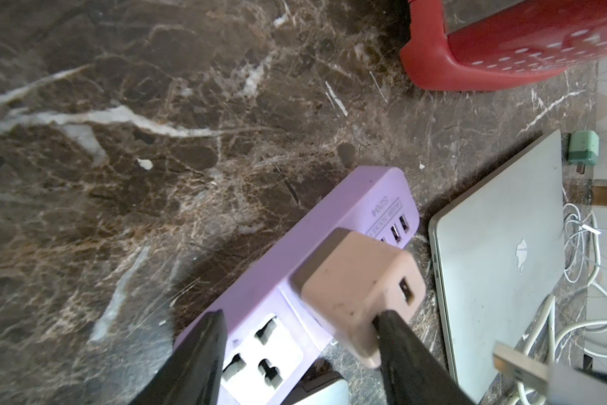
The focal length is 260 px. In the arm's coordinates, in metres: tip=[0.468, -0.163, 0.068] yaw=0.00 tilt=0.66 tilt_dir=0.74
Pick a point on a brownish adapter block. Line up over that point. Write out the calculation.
Brownish adapter block: pixel (359, 277)
Going straight down, the gripper lands at: (263, 287)
Gap right in the image ≈ 0.024 m
Gap up in the image ≈ 0.014 m
Image right, in the arm's axes = (cos(yaw), sin(yaw)) = (cos(0.00), sin(0.00)) = (1.000, 0.000)
Image up, in the arm's axes = (-sin(yaw), cos(yaw)) = (0.000, 1.000)
Move = gap right × image right + gap up × image up = 0.024 × (1.000, 0.000) + 0.014 × (0.000, 1.000) = (0.024, 0.014) m
New position = tip + move = (0.468, -0.163) + (0.024, 0.014) = (0.492, -0.149) m
Distance to move = √(0.024² + 0.014²) = 0.028 m
Lined up already (within 0.02 m)? 0.028 ≥ 0.02, so no
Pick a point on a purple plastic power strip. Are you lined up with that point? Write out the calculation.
Purple plastic power strip: pixel (367, 202)
Going straight down, the gripper lands at: (263, 287)
Gap right in the image ≈ 0.063 m
Gap up in the image ≈ 0.036 m
Image right, in the arm's axes = (cos(yaw), sin(yaw)) = (cos(0.00), sin(0.00)) = (1.000, 0.000)
Image up, in the arm's axes = (-sin(yaw), cos(yaw)) = (0.000, 1.000)
Move = gap right × image right + gap up × image up = 0.063 × (1.000, 0.000) + 0.036 × (0.000, 1.000) = (0.063, 0.036) m
New position = tip + move = (0.468, -0.163) + (0.063, 0.036) = (0.531, -0.127) m
Distance to move = √(0.063² + 0.036²) = 0.073 m
Lined up (within 0.02 m)? 0.073 ≥ 0.02, so no
